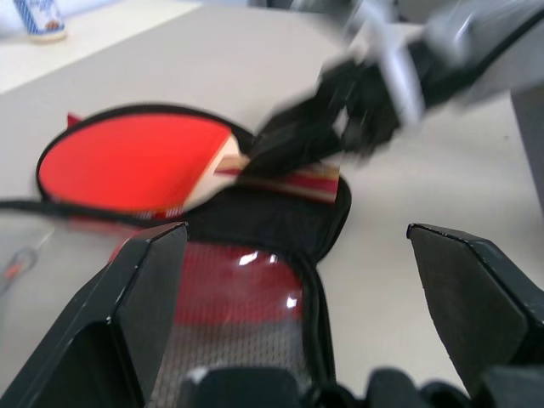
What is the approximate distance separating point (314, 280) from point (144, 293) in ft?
0.49

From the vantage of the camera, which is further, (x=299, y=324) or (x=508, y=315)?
(x=299, y=324)

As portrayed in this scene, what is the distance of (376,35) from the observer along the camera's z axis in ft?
0.58

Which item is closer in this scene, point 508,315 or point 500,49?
point 508,315

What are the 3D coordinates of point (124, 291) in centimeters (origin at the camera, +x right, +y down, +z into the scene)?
(-2.8, 1.6, 6.3)

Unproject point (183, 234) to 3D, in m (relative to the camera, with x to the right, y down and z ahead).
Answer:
(-0.027, 0.009, 0.101)

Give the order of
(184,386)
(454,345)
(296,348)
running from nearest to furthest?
(184,386)
(454,345)
(296,348)

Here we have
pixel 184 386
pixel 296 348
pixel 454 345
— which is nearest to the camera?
pixel 184 386

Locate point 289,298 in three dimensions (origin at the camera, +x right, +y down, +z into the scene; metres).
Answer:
(0.010, 0.056, 0.200)

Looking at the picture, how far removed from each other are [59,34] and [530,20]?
29.92 inches

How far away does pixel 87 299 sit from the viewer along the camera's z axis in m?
0.06

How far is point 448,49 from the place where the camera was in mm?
187

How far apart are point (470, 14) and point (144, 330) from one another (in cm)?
22.3

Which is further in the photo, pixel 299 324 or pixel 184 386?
pixel 299 324

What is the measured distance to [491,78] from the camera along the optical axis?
0.20 meters

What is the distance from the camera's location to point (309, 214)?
25.1cm

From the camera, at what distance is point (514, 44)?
0.18 meters

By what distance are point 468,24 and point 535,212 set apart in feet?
0.53

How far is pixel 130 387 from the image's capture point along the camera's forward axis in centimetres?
6.5

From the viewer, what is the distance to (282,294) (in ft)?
0.66

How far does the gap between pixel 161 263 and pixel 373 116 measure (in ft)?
0.53

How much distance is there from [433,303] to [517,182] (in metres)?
0.26

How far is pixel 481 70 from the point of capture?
0.620 feet
